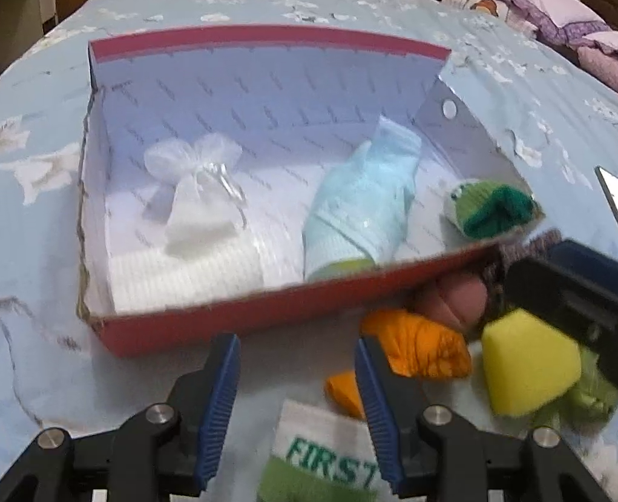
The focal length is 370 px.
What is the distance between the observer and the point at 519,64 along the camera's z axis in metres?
0.763

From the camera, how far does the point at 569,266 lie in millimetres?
127

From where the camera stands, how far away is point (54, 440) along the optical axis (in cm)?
6.0

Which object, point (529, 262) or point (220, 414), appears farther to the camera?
point (529, 262)

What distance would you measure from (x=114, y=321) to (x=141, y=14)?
69.8cm

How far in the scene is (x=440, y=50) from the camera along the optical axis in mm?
259

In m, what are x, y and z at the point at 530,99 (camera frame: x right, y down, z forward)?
(0.407, -0.274, 0.549)

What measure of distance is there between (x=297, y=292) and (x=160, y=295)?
0.067m

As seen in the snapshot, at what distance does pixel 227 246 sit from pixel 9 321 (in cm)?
13.2

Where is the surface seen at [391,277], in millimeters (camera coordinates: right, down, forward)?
(40, 13, 175)

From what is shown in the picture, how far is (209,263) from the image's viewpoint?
183mm

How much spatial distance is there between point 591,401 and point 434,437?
0.182 meters

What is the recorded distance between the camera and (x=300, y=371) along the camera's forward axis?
0.592 feet

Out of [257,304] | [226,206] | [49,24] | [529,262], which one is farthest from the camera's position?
[49,24]

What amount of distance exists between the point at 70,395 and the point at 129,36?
0.671 feet

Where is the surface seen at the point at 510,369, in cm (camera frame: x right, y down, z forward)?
(10.9, 6.4, 17.2)

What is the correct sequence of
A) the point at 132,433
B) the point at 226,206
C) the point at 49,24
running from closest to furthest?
1. the point at 132,433
2. the point at 226,206
3. the point at 49,24

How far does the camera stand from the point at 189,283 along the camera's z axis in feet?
0.569

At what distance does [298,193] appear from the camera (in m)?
0.248

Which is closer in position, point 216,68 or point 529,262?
point 529,262

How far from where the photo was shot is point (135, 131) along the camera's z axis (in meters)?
0.241

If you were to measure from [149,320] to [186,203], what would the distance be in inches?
2.97

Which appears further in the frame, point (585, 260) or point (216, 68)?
point (216, 68)
